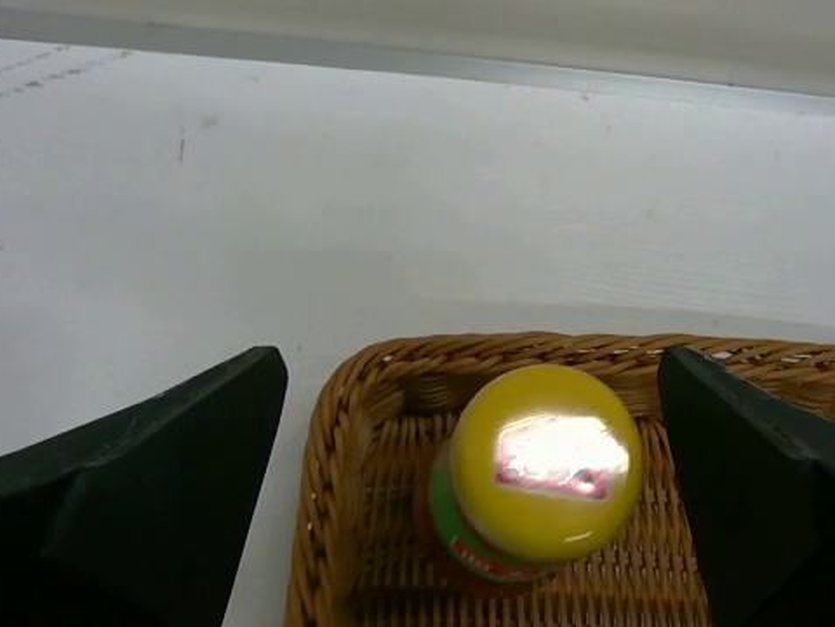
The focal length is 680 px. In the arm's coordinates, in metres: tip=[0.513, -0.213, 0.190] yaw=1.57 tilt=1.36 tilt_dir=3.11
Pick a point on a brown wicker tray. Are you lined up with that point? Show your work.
Brown wicker tray: pixel (376, 626)
Spot straight below the gripper: (435, 501)
Error right in the image ≈ -0.022 m
Error up in the image ≈ -0.050 m
Image right, in the arm's axes = (cos(yaw), sin(yaw)) = (cos(1.57), sin(1.57)) = (0.001, 1.000)
Image up, in the arm's axes = (-sin(yaw), cos(yaw)) = (-1.000, 0.001)
Move = error right × image right + error up × image up = -0.022 × (0.001, 1.000) + (-0.050) × (-1.000, 0.001) = (0.050, -0.022) m
Target = tip + move = (0.513, -0.213) + (0.050, -0.022) = (0.563, -0.235) m
Length of the move = √(0.050² + (-0.022)²) = 0.055 m
Lined up (within 0.02 m)? 0.055 ≥ 0.02, so no
